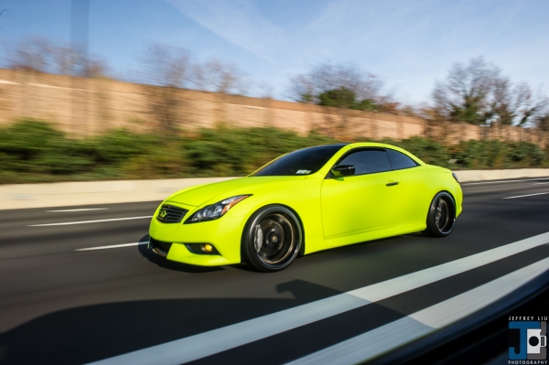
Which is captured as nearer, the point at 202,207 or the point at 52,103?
the point at 202,207

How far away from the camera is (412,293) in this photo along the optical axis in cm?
387

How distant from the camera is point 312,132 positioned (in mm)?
22234

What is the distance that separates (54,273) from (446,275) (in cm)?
403

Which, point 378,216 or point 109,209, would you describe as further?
point 109,209

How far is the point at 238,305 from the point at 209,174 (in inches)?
524

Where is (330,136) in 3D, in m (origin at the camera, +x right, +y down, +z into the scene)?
(3.10, -2.52, 24.98)

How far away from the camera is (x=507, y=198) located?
12445mm

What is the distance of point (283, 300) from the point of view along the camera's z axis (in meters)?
3.76

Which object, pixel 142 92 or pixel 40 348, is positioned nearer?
pixel 40 348

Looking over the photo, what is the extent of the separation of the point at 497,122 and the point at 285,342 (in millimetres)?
36040

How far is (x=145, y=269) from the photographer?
16.0 feet

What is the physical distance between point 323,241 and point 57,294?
2682 mm

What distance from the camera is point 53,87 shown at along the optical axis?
1666 centimetres

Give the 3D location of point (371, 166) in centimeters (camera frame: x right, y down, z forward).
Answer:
(124, -20, 583)

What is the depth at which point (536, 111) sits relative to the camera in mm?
36594

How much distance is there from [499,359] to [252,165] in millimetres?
15289

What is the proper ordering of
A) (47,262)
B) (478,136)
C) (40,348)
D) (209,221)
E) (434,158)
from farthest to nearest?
(478,136)
(434,158)
(47,262)
(209,221)
(40,348)

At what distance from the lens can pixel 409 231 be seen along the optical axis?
19.9 ft

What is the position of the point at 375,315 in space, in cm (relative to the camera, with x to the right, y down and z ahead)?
(75, 99, 337)

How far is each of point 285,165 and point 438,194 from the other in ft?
7.67

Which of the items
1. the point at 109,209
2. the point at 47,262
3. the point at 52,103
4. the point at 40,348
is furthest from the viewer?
the point at 52,103

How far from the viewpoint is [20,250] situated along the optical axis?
6129 millimetres
